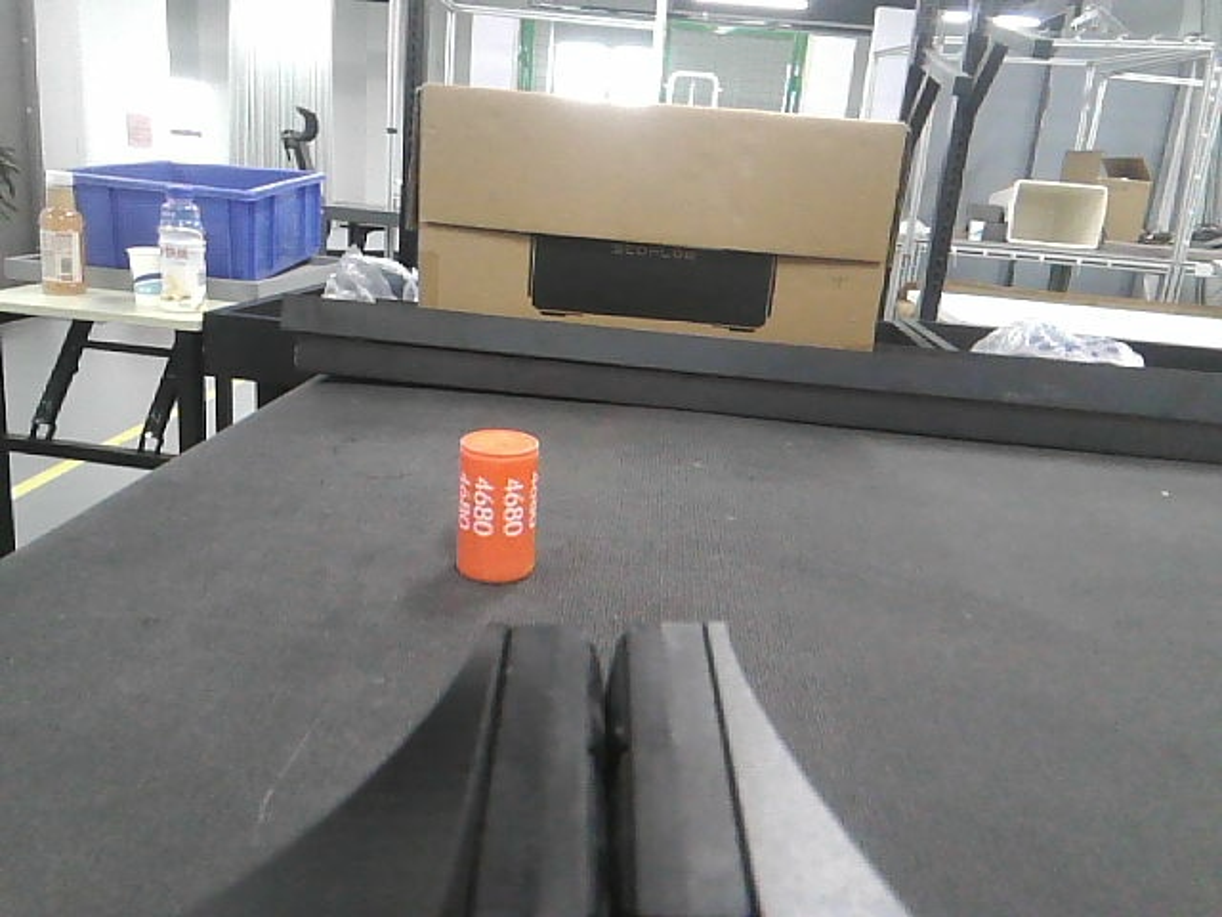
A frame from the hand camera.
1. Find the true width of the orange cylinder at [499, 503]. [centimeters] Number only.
4
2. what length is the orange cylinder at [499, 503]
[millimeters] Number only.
88
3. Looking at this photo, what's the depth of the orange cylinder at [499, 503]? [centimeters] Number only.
51
